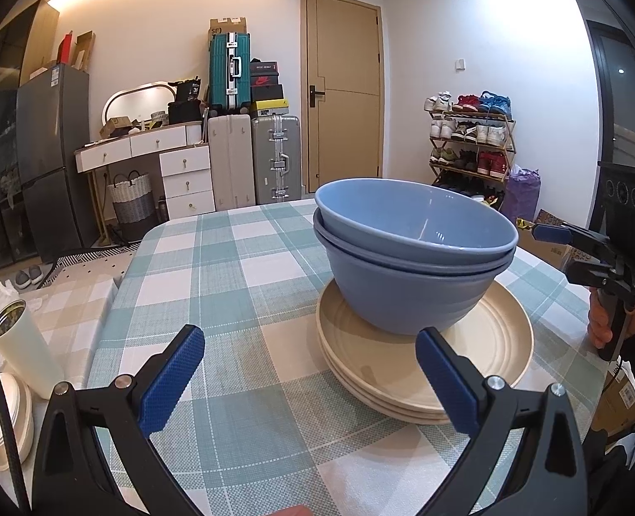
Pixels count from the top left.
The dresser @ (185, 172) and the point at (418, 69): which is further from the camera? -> the point at (418, 69)
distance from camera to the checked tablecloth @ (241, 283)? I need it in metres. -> about 0.337 metres
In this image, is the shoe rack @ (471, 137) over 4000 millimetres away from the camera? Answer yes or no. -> no
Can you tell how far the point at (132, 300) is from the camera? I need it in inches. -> about 11.2 inches
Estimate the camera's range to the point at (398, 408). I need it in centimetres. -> about 13.9 centimetres
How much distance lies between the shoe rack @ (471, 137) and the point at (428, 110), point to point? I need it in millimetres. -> about 501 millimetres
